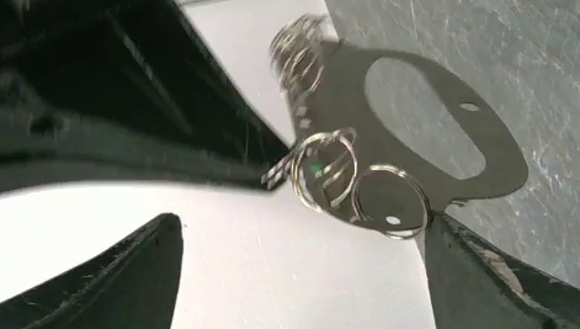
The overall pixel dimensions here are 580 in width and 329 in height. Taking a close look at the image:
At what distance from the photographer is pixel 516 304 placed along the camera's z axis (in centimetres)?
8.5

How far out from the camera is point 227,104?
190 mm

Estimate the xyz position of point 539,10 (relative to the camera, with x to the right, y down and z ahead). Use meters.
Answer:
(0.186, -0.115, 0.387)

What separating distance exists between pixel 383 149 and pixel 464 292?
0.06m

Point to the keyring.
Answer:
[506,160]

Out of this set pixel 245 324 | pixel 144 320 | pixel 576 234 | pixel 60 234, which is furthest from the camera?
pixel 60 234

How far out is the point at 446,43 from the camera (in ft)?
1.81

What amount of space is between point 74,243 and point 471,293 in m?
0.84

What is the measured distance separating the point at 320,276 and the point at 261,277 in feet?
0.30

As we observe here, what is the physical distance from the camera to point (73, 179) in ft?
0.59

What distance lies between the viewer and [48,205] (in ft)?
2.90

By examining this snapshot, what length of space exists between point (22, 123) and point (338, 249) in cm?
73.7

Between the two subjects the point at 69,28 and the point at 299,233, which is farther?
the point at 299,233

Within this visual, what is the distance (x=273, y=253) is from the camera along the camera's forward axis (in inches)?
33.71

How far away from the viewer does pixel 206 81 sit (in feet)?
0.63

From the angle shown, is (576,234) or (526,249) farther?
(526,249)

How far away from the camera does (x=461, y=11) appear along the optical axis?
0.51m

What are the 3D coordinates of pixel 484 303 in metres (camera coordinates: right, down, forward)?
(0.037, 0.026, 0.099)
